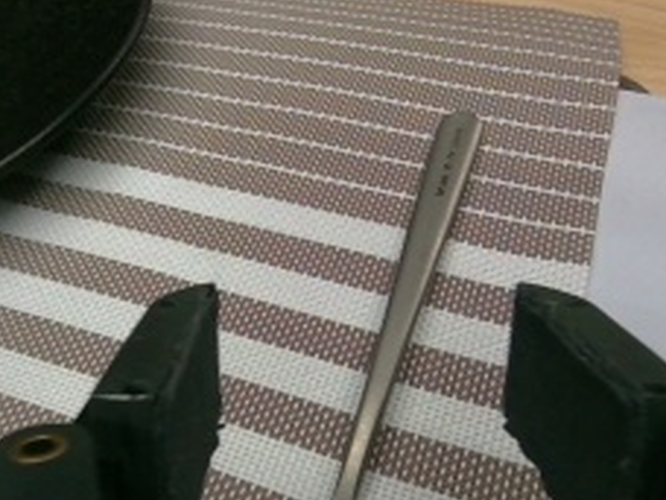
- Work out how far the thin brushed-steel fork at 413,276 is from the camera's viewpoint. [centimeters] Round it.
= 16
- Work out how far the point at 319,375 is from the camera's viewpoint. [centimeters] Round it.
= 15
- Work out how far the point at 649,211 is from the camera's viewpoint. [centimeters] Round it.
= 18
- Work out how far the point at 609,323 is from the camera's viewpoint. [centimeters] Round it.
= 9
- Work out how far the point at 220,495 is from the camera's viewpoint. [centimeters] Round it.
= 14
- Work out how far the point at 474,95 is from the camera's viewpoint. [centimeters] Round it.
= 21
